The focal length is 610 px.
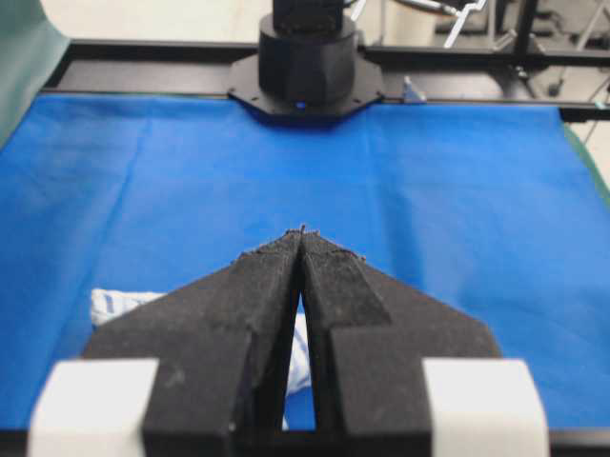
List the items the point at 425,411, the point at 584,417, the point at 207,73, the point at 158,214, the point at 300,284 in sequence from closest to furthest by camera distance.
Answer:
1. the point at 425,411
2. the point at 300,284
3. the point at 584,417
4. the point at 158,214
5. the point at 207,73

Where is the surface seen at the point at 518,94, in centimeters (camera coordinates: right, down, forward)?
(30.4, -17.6, 82.0)

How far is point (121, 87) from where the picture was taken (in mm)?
822

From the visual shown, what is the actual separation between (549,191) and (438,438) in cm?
62.9

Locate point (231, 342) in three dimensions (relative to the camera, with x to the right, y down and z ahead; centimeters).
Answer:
(-0.9, 1.8, 9.1)

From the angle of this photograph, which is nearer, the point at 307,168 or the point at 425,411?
the point at 425,411

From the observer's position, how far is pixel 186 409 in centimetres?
7.7

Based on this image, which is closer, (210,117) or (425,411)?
(425,411)

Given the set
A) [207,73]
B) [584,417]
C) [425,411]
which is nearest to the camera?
[425,411]

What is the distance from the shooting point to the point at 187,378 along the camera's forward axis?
84 millimetres

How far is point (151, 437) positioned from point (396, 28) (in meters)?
3.048

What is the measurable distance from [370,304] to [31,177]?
634 millimetres

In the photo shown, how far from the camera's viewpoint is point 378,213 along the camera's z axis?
61.3cm

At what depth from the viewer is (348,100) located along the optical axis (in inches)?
30.24

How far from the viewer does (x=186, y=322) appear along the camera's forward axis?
96 millimetres

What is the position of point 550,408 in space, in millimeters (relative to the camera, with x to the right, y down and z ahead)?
(179, 129, 421)

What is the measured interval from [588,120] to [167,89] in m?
0.559

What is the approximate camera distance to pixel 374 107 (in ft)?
2.575

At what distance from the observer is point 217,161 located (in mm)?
688

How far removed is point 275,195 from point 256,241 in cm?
8.1

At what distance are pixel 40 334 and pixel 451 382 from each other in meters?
0.457

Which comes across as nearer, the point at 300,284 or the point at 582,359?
the point at 300,284

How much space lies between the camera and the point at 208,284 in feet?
0.379
